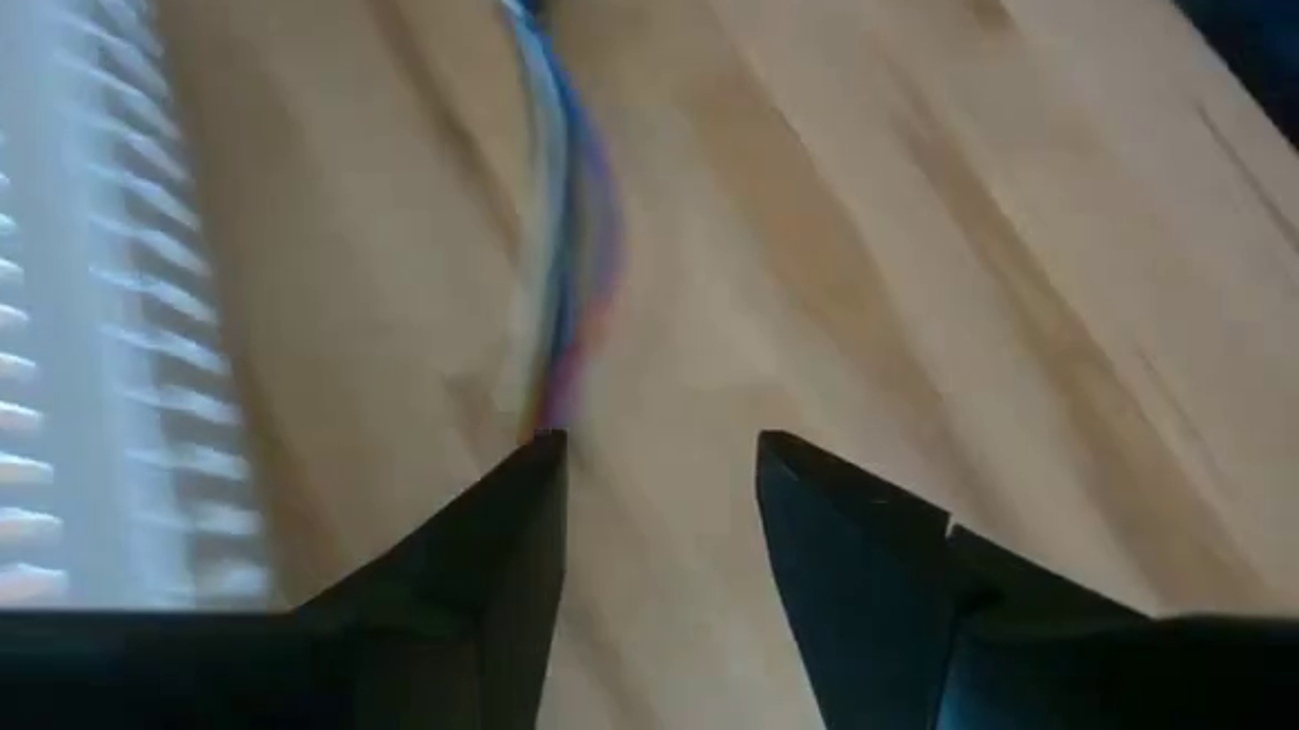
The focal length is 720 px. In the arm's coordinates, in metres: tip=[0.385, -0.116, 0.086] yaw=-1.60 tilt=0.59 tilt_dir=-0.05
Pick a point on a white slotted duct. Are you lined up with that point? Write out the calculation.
White slotted duct: at (32, 219)
Where the gripper would land: (625, 488)
Offset right in the image ≈ -0.165 m
Offset up in the image ≈ 0.071 m
Image right, in the arm's axes = (cos(yaw), sin(yaw)) = (cos(-1.60), sin(-1.60)) = (-0.029, -1.000)
Image up, in the arm's axes = (-sin(yaw), cos(yaw)) = (1.000, -0.029)
Move = offset right × image right + offset up × image up = -0.165 × (-0.029, -1.000) + 0.071 × (1.000, -0.029) = (0.076, 0.163) m
Goal = tip + move = (0.385, -0.116) + (0.076, 0.163) = (0.461, 0.047) m
Length of the move = √(0.076² + 0.163²) = 0.180 m
Lined up (within 0.02 m)? 0.180 ≥ 0.02, so no
